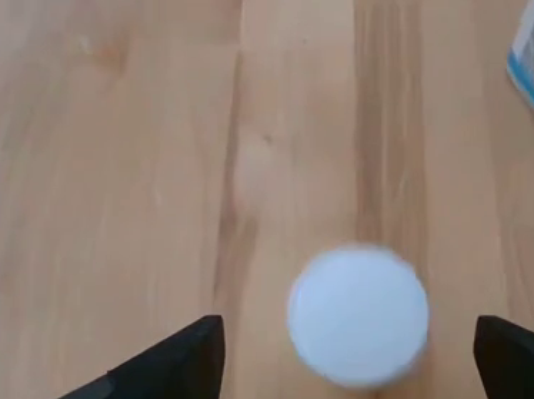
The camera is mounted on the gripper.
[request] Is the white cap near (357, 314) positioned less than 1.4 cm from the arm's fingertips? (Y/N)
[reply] N.
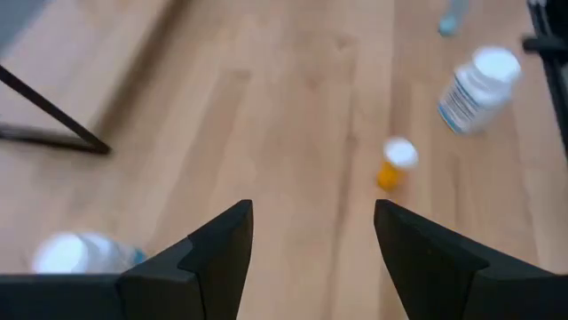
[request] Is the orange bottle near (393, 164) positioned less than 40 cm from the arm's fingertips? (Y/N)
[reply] Y.
